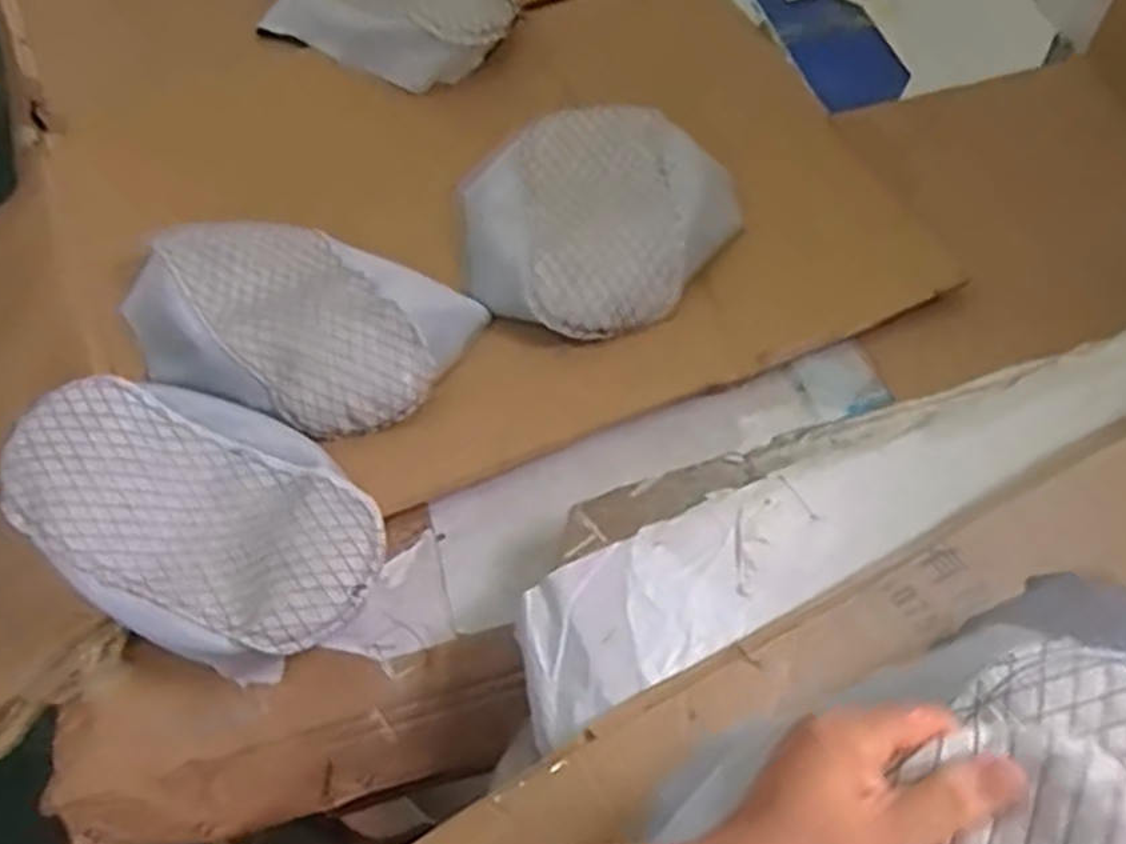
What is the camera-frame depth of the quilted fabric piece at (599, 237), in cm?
94.8
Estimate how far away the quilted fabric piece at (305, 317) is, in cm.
90.8
